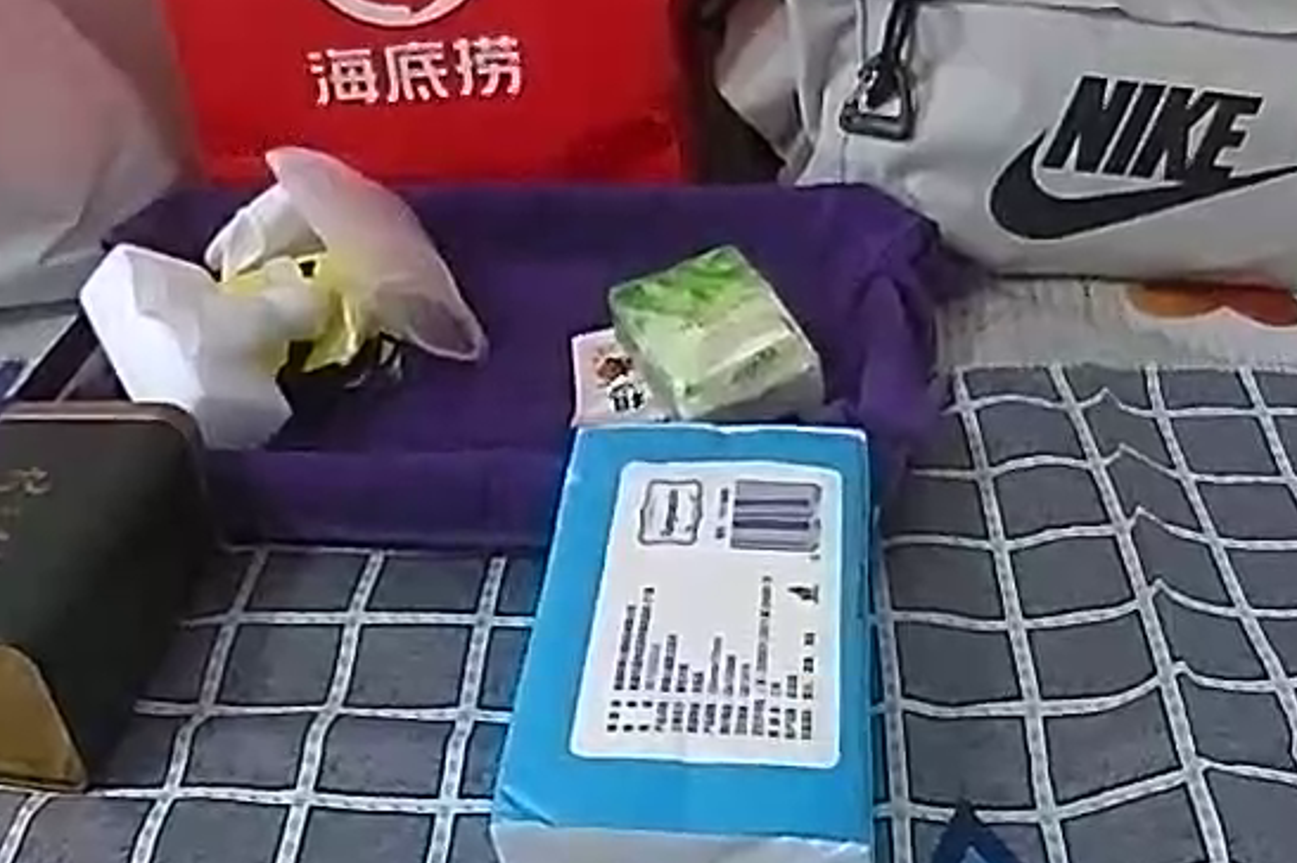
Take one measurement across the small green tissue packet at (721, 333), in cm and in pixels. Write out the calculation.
Actual size ≈ 7.1 cm
Edge pixels: (609, 338), (804, 331)
Size in the image = √((804 − 609)² + (338 − 331)²) = 195 px
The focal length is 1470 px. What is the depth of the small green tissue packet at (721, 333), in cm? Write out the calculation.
Depth = focal length × actual size / size in the image = 1470 × 7.1 / 195 = 53.5 cm
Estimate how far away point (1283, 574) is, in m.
0.455
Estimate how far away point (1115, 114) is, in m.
0.556
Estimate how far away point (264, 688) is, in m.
0.453
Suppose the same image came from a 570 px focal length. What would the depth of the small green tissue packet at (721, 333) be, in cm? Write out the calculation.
Depth = focal length × actual size / size in the image = 570 × 7.1 / 195 = 20.8 cm
